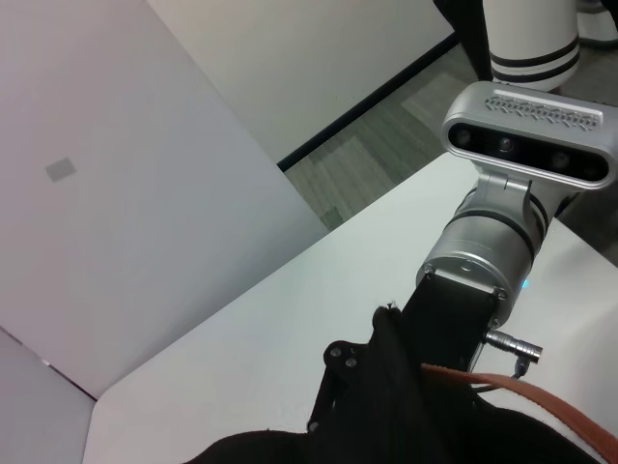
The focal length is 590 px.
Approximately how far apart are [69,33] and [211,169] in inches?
8.62

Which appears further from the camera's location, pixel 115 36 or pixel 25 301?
pixel 25 301

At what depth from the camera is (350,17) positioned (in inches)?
105.96

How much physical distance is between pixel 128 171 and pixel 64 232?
0.363ft

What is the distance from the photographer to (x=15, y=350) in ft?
2.50

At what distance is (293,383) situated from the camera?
631mm

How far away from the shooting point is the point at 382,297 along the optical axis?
0.64 m

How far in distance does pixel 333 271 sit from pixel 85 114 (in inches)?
13.48

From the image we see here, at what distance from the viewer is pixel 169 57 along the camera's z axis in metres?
0.67

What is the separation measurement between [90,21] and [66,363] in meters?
0.45

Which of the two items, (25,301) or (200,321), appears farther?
(200,321)

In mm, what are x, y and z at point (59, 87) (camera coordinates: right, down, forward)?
(-267, -162, 653)

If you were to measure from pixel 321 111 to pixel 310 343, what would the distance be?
2.38 meters

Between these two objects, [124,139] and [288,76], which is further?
[288,76]

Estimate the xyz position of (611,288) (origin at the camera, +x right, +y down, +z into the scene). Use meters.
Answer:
(0.252, 0.044, 0.485)

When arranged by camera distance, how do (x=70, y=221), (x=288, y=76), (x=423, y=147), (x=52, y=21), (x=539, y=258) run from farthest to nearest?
1. (x=288, y=76)
2. (x=423, y=147)
3. (x=70, y=221)
4. (x=52, y=21)
5. (x=539, y=258)

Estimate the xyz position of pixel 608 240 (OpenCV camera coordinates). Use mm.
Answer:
(757, 13, 1471)

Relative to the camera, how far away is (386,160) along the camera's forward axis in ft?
8.30

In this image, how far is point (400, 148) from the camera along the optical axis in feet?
8.31

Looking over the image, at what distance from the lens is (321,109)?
2.92 meters

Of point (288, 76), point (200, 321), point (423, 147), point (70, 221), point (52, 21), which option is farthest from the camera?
point (288, 76)

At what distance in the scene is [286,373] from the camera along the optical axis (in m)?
0.65

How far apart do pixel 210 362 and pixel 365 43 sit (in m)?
2.33
